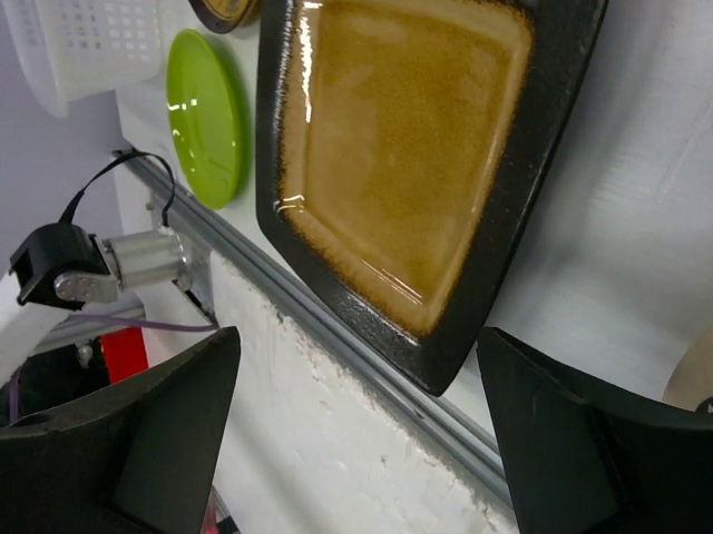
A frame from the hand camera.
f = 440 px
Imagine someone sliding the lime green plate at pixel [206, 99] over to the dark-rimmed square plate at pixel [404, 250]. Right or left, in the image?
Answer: right
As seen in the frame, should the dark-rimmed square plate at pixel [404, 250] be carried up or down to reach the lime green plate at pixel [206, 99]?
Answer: up
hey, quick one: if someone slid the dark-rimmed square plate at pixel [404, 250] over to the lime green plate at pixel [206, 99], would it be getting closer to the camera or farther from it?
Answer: farther
